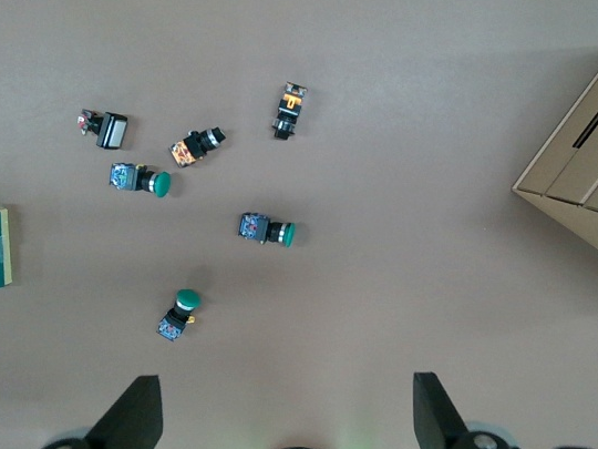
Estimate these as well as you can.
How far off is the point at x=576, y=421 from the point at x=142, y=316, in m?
0.741 m
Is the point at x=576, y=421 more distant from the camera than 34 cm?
yes
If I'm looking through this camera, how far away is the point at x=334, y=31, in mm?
596 mm
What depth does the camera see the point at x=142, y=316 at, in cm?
70.0 cm
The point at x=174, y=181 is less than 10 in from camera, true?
no
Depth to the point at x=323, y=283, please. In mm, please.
671 mm
